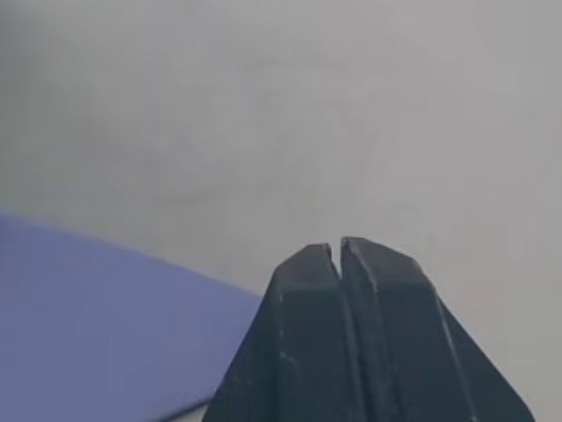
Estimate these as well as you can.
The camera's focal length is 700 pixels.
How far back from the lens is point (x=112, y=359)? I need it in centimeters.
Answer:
That's 10.3 cm.
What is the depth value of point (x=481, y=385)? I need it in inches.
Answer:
Point (x=481, y=385) sits about 2.7 in away.
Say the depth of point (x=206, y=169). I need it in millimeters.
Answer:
It's roughly 134 mm from the lens.
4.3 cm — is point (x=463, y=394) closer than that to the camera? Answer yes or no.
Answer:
no
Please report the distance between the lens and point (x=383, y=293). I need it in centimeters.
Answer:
7.6 cm from the camera.
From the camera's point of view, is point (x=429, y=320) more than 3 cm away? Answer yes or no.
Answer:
yes
